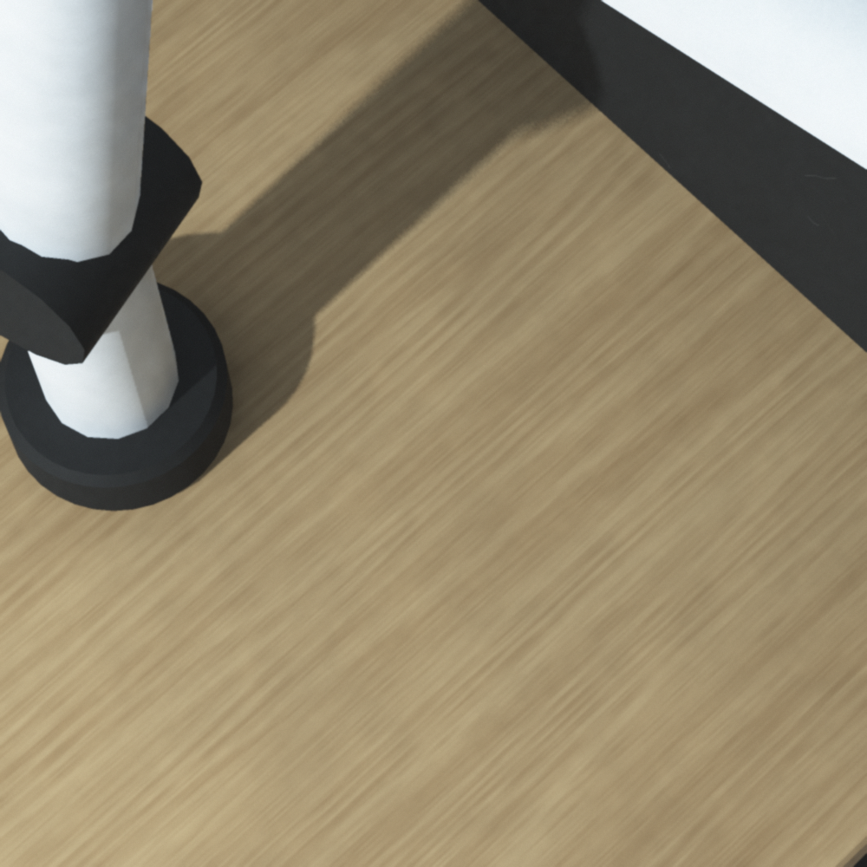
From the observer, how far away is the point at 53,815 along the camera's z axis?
47.54 inches

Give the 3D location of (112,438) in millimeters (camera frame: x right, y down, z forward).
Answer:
(-134, 2, 1233)

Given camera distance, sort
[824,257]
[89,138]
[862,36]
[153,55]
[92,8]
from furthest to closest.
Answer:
[153,55] → [824,257] → [89,138] → [92,8] → [862,36]

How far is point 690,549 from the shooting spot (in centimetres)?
124.4

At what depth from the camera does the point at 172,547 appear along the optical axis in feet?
4.104

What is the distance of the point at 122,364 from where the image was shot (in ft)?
3.844

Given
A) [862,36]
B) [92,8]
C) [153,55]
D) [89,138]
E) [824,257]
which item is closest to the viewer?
[862,36]

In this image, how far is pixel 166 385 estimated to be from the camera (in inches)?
48.13

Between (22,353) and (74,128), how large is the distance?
0.305 metres

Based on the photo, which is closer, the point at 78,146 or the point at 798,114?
the point at 798,114

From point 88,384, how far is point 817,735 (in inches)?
12.96

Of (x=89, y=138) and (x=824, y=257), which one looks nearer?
(x=89, y=138)

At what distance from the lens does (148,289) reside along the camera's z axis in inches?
45.30

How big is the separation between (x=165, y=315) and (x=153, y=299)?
0.091 metres

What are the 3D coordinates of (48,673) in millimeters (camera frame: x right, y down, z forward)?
(-160, 100, 1231)

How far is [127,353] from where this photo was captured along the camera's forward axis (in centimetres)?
116.6

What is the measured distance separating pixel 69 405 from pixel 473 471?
176 millimetres

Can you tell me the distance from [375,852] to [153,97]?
14.32 inches

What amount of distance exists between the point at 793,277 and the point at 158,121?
293 millimetres

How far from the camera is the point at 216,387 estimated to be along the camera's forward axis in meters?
1.241

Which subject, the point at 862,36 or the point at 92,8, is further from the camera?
the point at 92,8

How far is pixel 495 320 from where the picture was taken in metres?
1.287

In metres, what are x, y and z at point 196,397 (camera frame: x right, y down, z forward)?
(-0.099, -0.015, 1.239)
